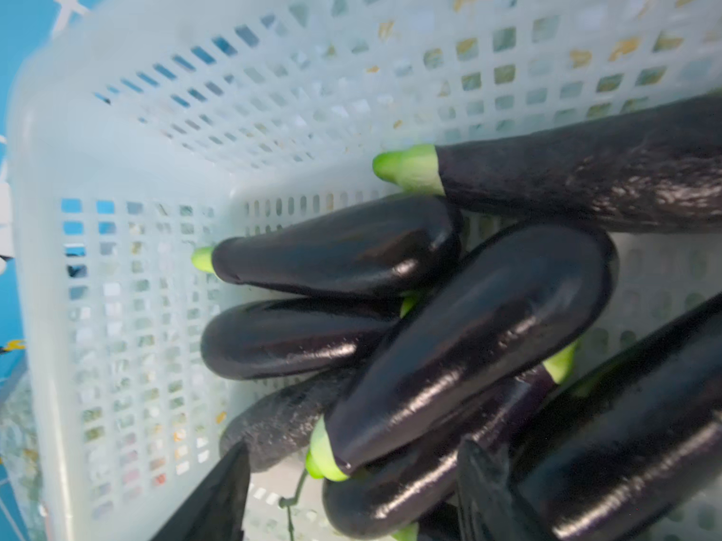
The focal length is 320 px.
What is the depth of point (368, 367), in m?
0.136
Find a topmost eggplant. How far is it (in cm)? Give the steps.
Position in the image: (379, 247)
Opposite edges: (321, 217), (342, 297)
Apparent size = √((342 - 321)² + (297 - 217)²) = 83 px
Actual size ≈ 3.8 cm
Depth = focal length · actual size / apparent size = 320 · 3.8 / 83 = 14.7 cm
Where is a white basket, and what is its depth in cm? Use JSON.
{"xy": [236, 149], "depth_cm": 18.4}
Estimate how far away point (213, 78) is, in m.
0.134
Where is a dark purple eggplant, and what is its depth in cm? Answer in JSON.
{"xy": [663, 416], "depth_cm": 10.0}
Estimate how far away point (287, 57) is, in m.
0.120
